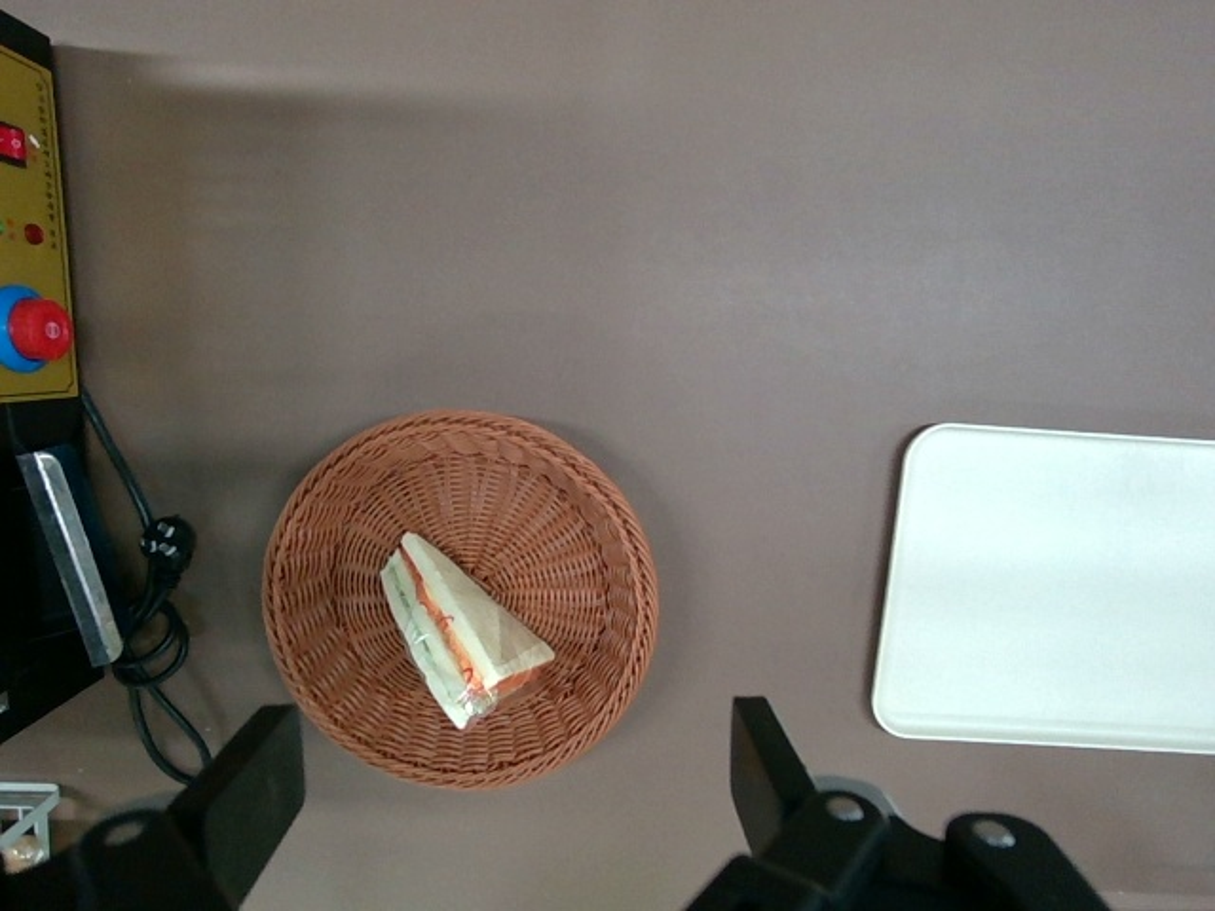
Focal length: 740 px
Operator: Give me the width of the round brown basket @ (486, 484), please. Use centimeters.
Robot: Around 28.8cm
